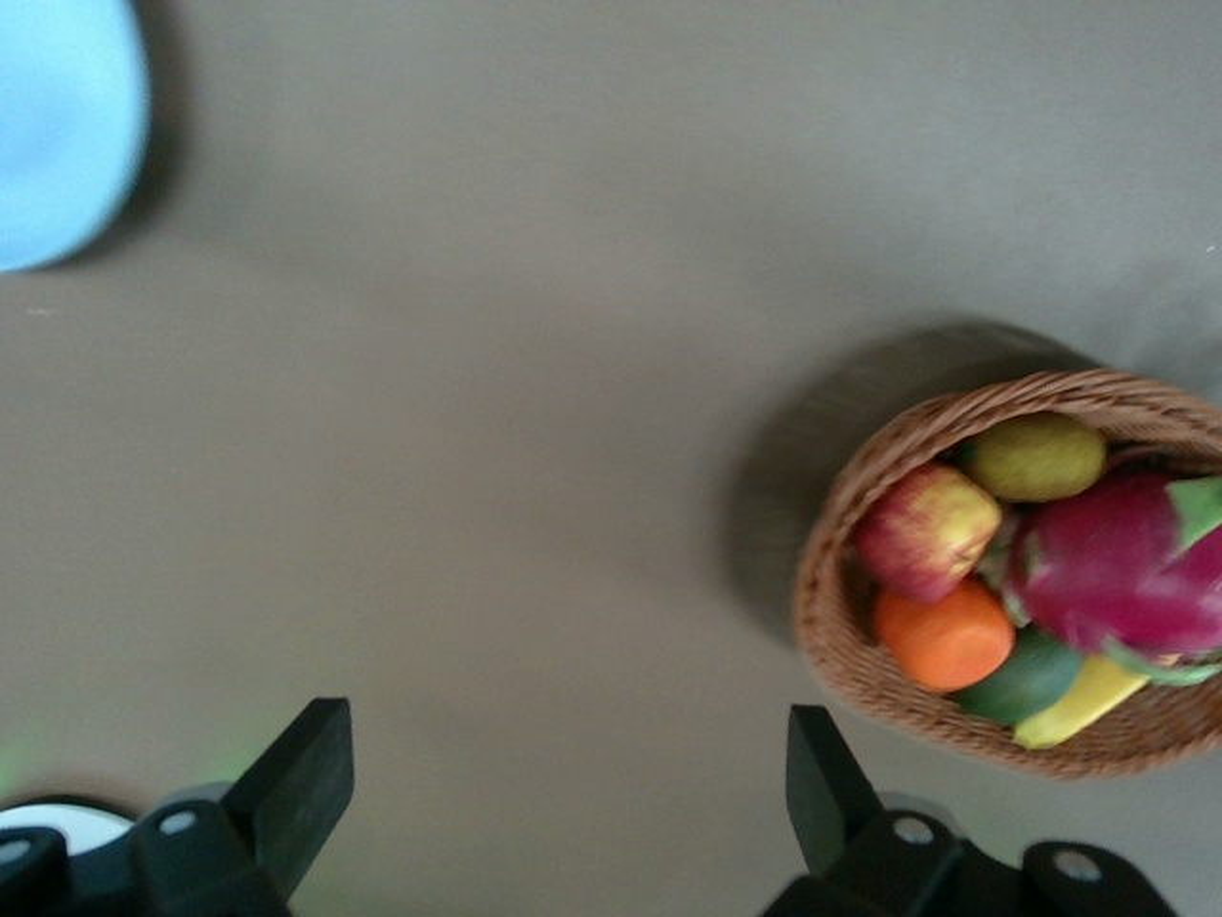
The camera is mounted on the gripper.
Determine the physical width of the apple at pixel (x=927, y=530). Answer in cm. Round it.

7 centimeters.

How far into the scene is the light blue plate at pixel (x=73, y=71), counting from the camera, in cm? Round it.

31 centimeters.

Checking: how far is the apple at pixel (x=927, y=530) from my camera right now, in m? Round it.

0.36 meters.

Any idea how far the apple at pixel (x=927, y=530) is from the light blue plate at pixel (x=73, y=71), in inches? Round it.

17 inches.

